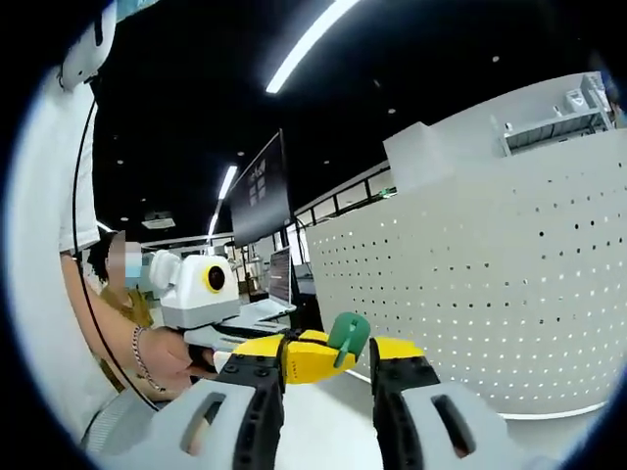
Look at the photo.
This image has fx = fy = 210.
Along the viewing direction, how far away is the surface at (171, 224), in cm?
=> 433.7 centimeters
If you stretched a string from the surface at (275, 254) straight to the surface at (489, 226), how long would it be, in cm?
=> 94.6 centimeters
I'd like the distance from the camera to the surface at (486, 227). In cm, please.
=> 19.0 centimeters
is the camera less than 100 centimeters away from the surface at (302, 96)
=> no
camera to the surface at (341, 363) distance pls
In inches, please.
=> 5.2 inches
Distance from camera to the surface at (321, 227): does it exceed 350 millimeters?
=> yes
